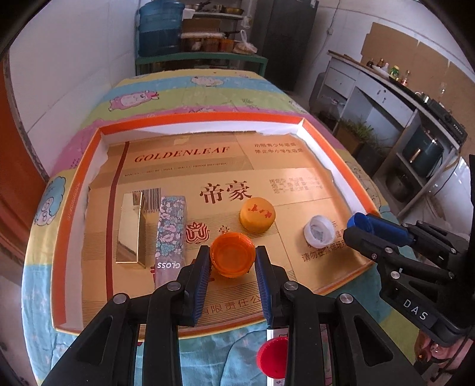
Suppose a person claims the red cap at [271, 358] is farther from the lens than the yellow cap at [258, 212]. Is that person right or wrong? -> wrong
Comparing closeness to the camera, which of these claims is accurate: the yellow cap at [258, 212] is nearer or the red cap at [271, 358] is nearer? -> the red cap is nearer
